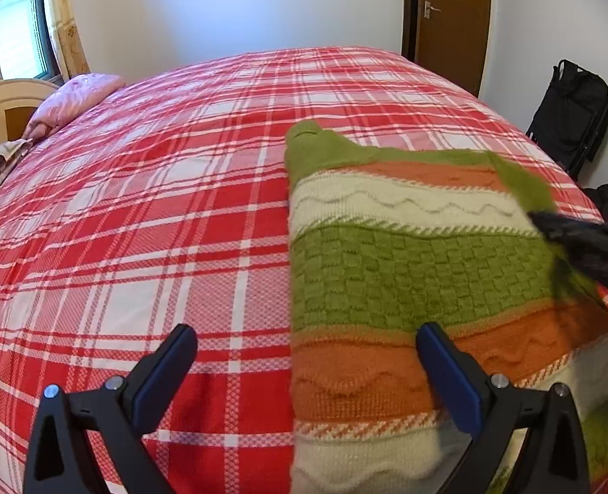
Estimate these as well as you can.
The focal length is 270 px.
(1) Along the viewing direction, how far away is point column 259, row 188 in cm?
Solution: 22.6 cm
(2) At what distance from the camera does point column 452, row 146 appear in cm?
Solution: 26.3 cm
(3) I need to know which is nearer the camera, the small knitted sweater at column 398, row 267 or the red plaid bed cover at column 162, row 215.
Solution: the small knitted sweater
